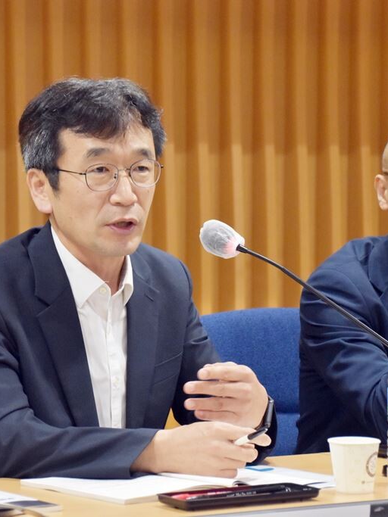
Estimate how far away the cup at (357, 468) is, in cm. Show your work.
Edge pixels: (353, 436), (353, 494)
Actual size ≈ 7.9 cm
Apparent size = 494 - 436 = 58 px
Focal length ≈ 2200 px
Distance = focal length * actual size / apparent size = 2200 * 7.9 / 58 = 299.7 cm
